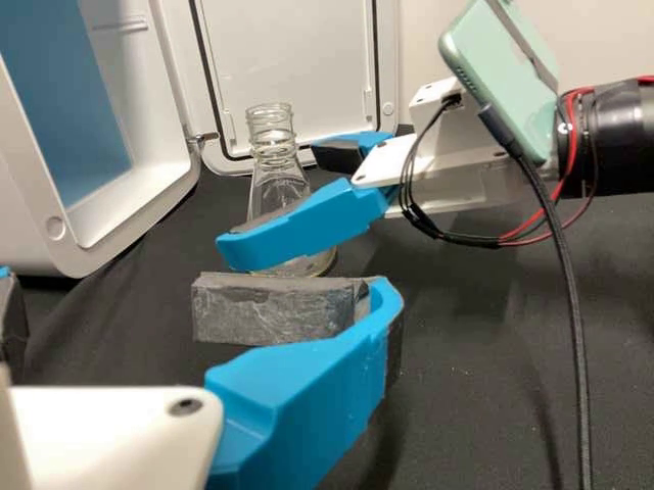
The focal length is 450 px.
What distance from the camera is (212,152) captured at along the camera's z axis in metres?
0.576

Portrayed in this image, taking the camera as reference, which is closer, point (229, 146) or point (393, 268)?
point (393, 268)

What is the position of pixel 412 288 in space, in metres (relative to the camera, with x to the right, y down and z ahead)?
(0.067, 0.032, 0.349)

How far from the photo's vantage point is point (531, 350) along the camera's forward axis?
0.283 m

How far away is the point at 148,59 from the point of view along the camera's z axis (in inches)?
20.36

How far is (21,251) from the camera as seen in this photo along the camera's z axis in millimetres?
367

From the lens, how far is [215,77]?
1.773ft

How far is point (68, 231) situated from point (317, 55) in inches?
13.74

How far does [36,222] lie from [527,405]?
1.179 feet

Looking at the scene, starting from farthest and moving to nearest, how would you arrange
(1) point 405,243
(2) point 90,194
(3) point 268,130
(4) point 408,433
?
(2) point 90,194, (1) point 405,243, (3) point 268,130, (4) point 408,433

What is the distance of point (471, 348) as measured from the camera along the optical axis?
0.289m

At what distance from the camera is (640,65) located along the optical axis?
1.868 ft

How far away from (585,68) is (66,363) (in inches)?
25.80

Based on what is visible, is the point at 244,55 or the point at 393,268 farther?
the point at 244,55

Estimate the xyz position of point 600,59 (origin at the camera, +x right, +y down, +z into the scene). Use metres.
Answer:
(0.346, -0.235, 0.582)

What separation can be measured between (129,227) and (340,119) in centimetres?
30.1

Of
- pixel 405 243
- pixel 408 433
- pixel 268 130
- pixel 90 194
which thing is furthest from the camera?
pixel 90 194

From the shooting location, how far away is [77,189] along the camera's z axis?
50.2 cm

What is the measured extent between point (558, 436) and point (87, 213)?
449mm

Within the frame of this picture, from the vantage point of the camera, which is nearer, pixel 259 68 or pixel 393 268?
pixel 393 268

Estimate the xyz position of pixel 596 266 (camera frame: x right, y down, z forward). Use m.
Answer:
(0.206, 0.015, 0.351)

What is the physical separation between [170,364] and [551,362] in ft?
0.779

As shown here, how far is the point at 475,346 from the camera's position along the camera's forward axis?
0.290m
